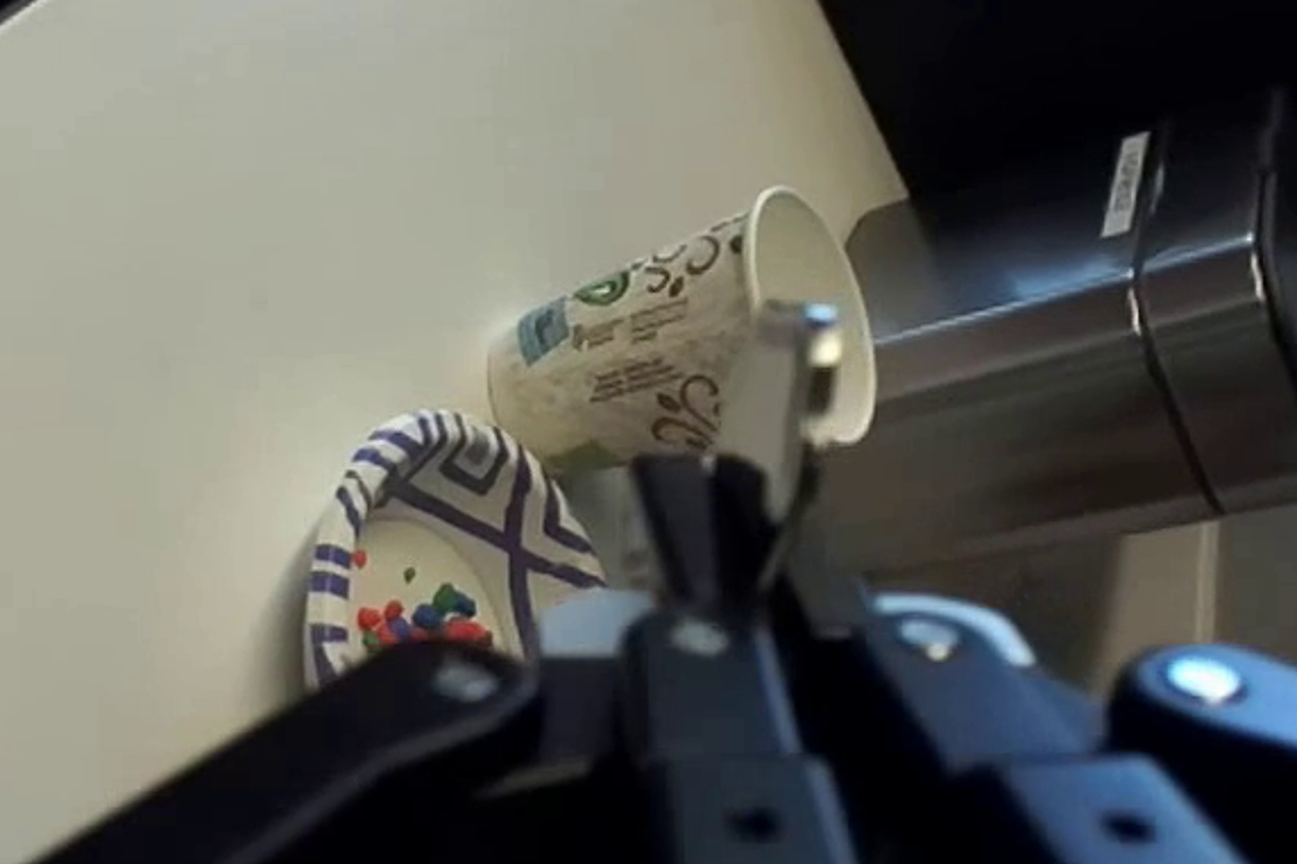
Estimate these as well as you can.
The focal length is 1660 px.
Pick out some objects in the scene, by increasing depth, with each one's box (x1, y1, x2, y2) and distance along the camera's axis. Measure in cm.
1. patterned paper plate: [304, 410, 603, 687]; 53.4 cm
2. white paper cup: [488, 188, 878, 474]; 54.7 cm

